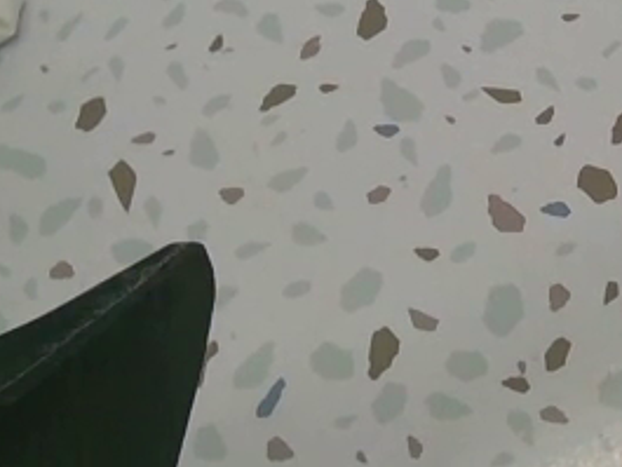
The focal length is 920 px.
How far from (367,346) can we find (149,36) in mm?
200

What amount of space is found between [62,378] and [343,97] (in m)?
0.33

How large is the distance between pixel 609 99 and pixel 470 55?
0.07 m

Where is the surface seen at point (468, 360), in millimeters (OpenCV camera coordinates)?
(61, 48, 354)

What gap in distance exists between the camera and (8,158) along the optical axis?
17.98 inches

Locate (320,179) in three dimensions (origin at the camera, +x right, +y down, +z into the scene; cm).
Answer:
(0.5, -2.4, 40.5)

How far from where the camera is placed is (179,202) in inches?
16.51

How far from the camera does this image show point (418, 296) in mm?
370

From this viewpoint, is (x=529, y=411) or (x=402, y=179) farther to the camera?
(x=402, y=179)

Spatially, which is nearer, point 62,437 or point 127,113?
point 62,437

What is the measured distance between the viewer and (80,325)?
11.3cm

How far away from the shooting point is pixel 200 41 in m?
0.46

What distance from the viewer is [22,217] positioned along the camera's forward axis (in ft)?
1.44

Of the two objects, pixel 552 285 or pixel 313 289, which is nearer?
pixel 552 285

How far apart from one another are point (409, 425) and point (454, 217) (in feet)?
0.28

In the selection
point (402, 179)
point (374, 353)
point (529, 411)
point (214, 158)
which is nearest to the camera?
point (529, 411)

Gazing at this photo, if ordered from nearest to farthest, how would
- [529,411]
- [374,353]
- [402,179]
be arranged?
[529,411] < [374,353] < [402,179]

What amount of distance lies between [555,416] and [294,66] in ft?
0.66

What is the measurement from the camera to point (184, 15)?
1.527 feet

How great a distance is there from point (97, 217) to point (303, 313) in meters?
0.11

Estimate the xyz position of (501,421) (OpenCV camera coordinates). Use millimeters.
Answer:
(70, 69, 341)

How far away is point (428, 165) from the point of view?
393mm

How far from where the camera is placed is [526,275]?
360mm
